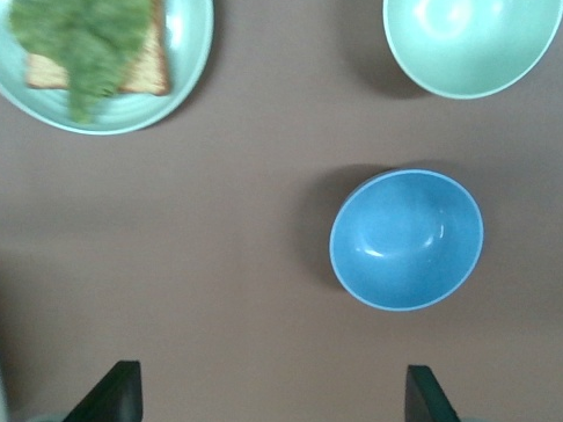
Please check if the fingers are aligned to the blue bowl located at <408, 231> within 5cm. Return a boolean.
False
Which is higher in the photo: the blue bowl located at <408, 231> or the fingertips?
The blue bowl located at <408, 231> is higher in the photo.
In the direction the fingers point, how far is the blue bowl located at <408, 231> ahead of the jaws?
Depth-wise, along the approach, the blue bowl located at <408, 231> lies in front of the fingers by 10.8in.
